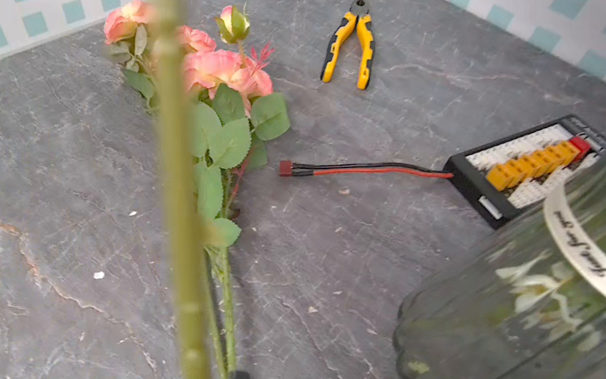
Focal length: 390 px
range offset the point at column 328, row 16 behind the point at column 368, row 348 ... 26.5 centimeters
the point at column 544, row 123 → the point at column 128, row 106 length ... 41.7 centimeters
camera range to the point at column 128, row 106 ... 40.5 centimeters
spatial distance the point at column 328, row 16 to the point at column 260, row 194 ... 30.6 centimeters
camera distance difference the point at column 544, row 123 vs the point at column 260, row 194 ... 8.0 centimeters
depth to the point at column 292, row 254 ... 32.8 centimeters
